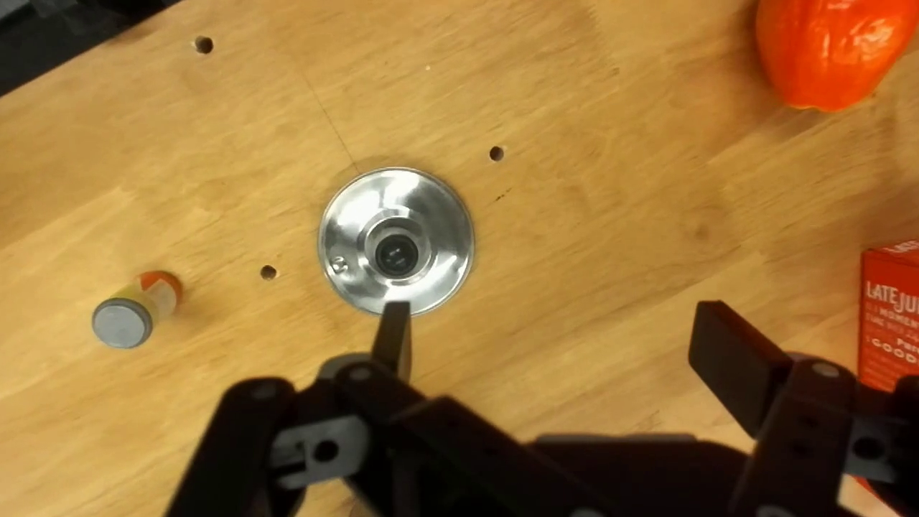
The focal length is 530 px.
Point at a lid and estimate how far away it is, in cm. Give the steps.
Position in the image: (446, 237)
Endpoints: (318, 241), (474, 241)
Size in the image = 474 - 318 = 156 px
Real size ~ 9.4 cm
Depth = focal length * real size / size in the image = 530 * 9.4 / 156 = 31.9 cm
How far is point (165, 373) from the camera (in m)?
0.331
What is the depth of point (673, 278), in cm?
35.7
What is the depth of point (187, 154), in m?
0.299
